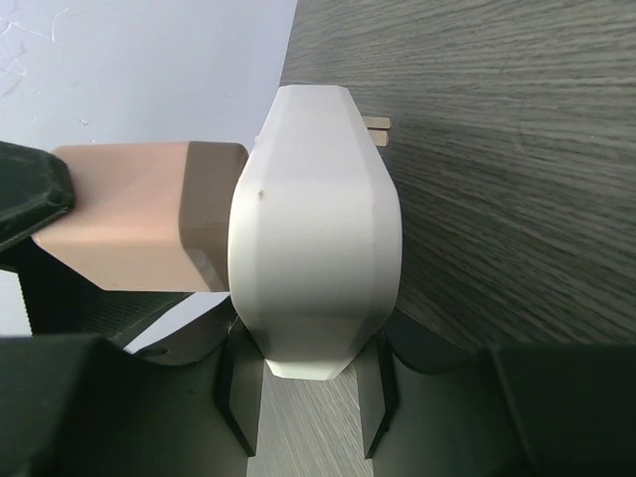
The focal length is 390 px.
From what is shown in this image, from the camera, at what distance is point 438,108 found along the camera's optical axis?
5.75 inches

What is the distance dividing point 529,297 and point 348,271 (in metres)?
0.06

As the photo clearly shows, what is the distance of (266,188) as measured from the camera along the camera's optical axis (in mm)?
78

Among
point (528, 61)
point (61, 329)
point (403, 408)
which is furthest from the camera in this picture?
point (61, 329)

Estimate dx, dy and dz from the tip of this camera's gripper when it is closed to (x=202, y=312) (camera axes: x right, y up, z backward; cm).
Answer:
(-14.0, -7.3, -32.2)

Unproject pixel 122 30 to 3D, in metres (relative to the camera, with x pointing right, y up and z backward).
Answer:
(-0.174, 0.184, -0.341)

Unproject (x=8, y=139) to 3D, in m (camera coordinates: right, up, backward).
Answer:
(-0.277, 0.088, -0.343)

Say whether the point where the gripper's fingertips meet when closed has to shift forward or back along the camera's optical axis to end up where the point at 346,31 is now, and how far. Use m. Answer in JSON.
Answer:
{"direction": "forward", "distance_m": 0.080}

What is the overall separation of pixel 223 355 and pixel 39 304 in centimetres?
11.1

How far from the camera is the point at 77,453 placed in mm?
36

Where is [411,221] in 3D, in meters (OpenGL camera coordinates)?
(0.037, 0.007, -0.154)

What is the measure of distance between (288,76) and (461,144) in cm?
23.0

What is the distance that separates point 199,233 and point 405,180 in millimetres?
99

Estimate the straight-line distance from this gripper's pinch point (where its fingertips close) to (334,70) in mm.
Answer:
153

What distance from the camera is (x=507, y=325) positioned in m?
0.11

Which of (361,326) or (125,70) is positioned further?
(125,70)

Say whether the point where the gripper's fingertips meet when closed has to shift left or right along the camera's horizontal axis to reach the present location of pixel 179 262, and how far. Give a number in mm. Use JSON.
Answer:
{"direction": "left", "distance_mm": 31}

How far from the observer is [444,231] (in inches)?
5.37

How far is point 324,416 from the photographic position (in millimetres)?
202

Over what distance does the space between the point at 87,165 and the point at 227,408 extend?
0.06m

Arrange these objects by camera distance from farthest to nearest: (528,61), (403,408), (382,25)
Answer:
(382,25)
(528,61)
(403,408)

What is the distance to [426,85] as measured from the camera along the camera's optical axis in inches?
6.06

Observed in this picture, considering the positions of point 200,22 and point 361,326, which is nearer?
point 361,326

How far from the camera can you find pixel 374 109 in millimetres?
190

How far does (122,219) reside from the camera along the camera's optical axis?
85 millimetres

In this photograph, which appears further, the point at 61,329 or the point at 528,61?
the point at 61,329

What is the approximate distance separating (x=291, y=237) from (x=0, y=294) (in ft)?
1.47
